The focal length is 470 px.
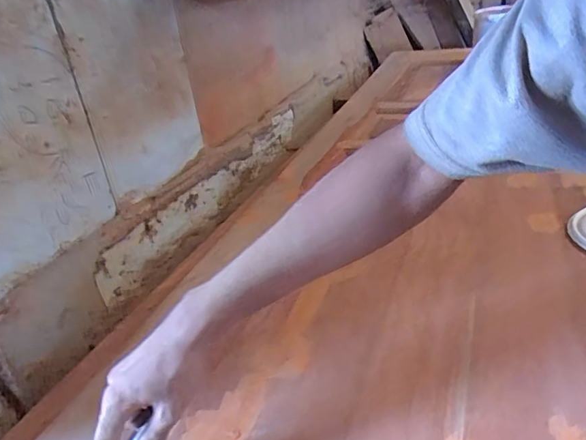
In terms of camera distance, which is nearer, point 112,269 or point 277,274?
point 277,274

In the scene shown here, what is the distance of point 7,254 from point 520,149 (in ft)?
2.287

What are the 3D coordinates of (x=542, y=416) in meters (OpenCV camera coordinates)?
(0.240, 0.189, 0.445)

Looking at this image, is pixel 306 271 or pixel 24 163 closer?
pixel 306 271

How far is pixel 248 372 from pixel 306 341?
0.080 metres

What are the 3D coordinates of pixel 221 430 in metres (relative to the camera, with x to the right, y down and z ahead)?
(-0.073, 0.215, 0.482)

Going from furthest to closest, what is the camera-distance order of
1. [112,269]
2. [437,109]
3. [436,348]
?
[112,269]
[436,348]
[437,109]

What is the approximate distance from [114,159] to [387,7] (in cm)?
195.5

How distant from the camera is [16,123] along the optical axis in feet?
2.301

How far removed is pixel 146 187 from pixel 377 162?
0.710m

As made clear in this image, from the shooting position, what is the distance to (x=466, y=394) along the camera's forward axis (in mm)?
474

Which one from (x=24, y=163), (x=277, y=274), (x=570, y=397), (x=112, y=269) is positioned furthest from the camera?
(x=112, y=269)

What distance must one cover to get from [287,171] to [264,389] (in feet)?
1.924

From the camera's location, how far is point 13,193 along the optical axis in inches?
27.46

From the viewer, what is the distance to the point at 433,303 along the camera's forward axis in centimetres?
60.6

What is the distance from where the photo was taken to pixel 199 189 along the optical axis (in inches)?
42.70

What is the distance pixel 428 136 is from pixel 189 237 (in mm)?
810

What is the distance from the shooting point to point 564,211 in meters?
0.739

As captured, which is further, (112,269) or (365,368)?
(112,269)

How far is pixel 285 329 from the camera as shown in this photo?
58.9 cm

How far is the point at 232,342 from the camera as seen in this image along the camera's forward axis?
0.571 meters

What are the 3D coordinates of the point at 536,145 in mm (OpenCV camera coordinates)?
(159, -49, 304)

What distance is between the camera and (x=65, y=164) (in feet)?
2.565
